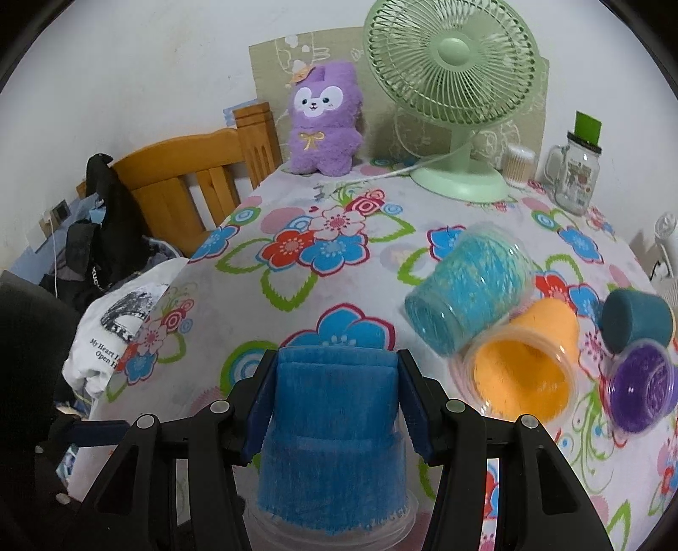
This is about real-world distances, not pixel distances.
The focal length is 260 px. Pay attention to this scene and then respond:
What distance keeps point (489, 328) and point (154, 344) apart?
0.29 meters

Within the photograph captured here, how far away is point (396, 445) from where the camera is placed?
9.0 cm

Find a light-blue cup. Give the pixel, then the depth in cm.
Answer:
[466, 293], 14.6 cm

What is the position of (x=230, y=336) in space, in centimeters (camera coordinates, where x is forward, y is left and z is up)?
(21.0, 9.2, -4.0)

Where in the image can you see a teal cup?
(636, 318)

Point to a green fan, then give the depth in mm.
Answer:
(454, 85), 202 mm

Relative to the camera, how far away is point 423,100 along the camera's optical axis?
23.9 cm

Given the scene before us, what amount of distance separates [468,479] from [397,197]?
361mm

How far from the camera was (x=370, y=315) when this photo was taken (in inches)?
8.36

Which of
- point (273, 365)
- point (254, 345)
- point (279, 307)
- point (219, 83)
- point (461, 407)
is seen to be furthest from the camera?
point (219, 83)

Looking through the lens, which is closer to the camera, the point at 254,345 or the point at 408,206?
the point at 254,345

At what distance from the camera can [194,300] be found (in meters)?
0.24

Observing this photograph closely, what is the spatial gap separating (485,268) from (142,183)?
0.87 metres

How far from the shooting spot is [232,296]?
0.24m

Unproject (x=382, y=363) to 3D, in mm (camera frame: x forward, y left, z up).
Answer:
(98, -18, -29)

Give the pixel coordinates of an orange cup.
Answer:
(526, 365)

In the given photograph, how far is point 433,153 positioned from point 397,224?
273 millimetres

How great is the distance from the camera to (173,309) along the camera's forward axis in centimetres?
23.8

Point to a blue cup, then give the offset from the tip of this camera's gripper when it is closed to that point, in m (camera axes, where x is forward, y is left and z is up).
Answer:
[333,441], offset (-0.046, 0.002, -0.018)

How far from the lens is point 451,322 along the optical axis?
0.476 ft

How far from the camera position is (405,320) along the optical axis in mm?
204

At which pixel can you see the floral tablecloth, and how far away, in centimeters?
[297, 297], 23.4 centimeters

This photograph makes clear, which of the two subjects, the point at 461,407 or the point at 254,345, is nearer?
the point at 461,407
